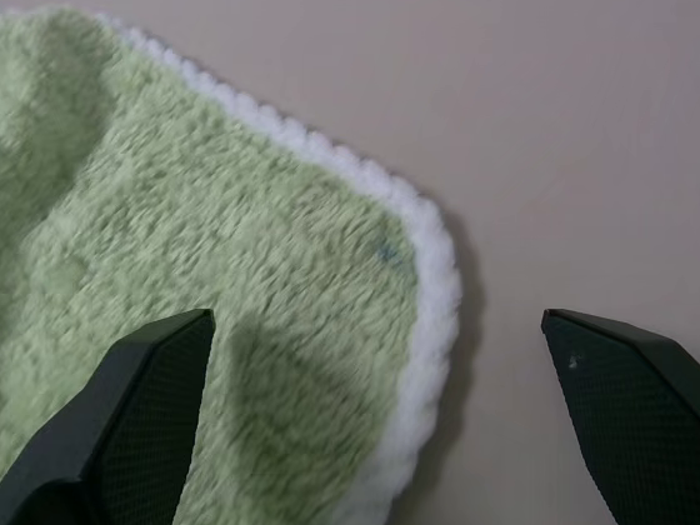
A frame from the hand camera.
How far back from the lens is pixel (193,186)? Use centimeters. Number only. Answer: 12.3
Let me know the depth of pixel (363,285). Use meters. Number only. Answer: 0.107
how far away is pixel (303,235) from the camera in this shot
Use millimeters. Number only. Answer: 112
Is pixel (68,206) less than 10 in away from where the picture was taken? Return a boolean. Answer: true
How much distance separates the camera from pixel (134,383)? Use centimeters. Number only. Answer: 6.4
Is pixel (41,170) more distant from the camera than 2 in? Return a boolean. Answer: true
